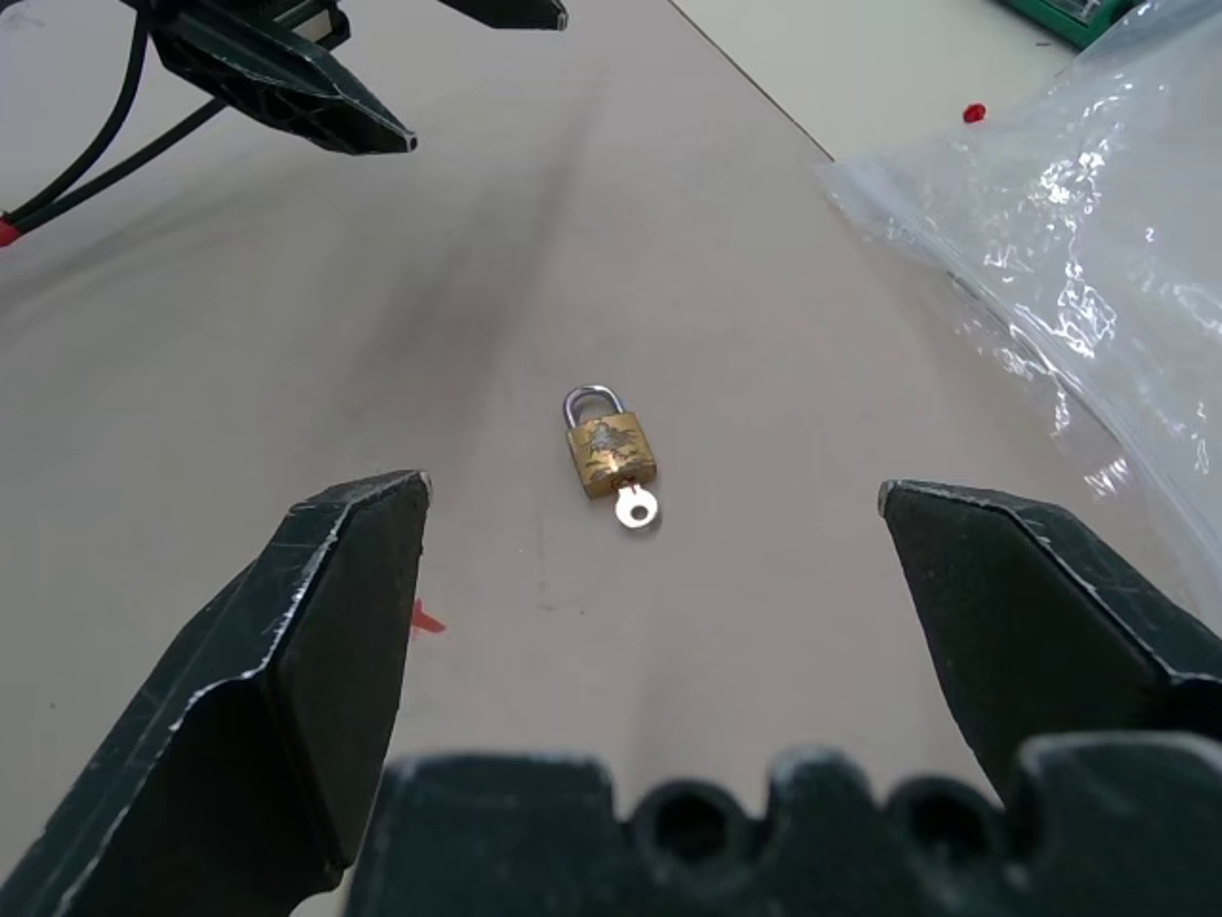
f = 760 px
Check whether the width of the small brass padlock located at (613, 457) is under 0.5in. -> no
